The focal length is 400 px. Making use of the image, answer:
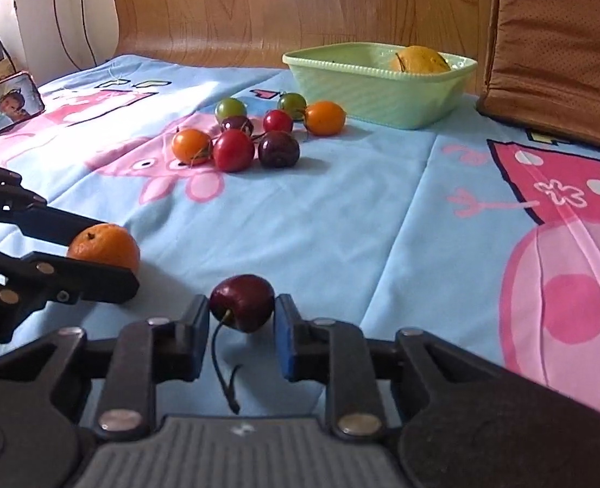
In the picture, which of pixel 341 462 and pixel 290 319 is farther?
pixel 290 319

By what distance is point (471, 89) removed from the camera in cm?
48.0

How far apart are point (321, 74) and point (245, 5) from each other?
321mm

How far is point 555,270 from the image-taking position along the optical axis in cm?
18.9

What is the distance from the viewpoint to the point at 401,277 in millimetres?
195

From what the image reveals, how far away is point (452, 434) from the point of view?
5.4 cm

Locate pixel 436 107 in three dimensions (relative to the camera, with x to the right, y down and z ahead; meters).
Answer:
(0.127, -0.120, 0.339)

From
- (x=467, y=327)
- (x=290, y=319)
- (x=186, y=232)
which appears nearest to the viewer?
(x=290, y=319)

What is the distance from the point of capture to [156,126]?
0.372 metres

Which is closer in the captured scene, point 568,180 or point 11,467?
point 11,467

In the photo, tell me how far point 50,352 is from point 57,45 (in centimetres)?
91.0

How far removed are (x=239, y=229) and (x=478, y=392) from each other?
7.22 inches

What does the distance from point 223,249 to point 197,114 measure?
0.732ft

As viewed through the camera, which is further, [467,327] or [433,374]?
[467,327]

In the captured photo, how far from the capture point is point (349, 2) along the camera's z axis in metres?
0.499

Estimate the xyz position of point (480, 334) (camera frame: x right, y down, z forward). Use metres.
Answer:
(0.081, 0.041, 0.165)

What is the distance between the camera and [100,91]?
0.508 m

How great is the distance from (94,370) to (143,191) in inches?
8.17

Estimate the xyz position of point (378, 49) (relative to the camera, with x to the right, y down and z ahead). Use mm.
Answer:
(106, -242, 467)

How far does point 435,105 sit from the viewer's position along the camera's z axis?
0.335 meters

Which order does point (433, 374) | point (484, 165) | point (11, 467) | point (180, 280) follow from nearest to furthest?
point (11, 467)
point (433, 374)
point (180, 280)
point (484, 165)

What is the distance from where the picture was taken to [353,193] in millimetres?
257

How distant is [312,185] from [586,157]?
263mm
